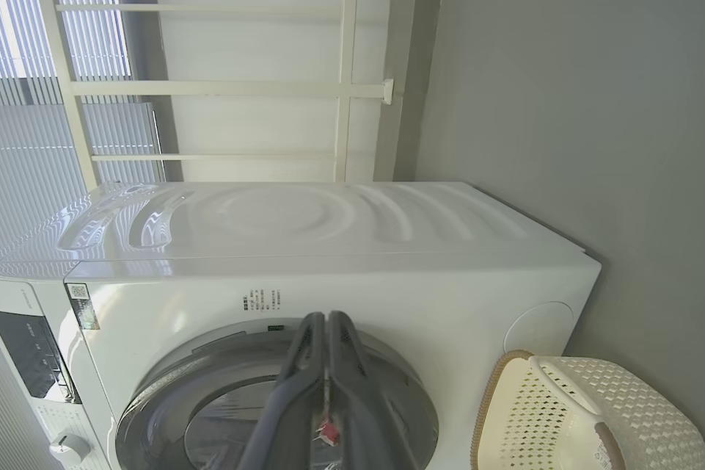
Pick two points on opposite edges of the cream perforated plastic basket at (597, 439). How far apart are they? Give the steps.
Real span: about 27.2 cm
Endpoints: (473, 439), (702, 439)
Span in the image = 702 - 473 = 229 px
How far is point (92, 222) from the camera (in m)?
0.514
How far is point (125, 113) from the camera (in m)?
1.027
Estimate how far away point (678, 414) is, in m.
0.356
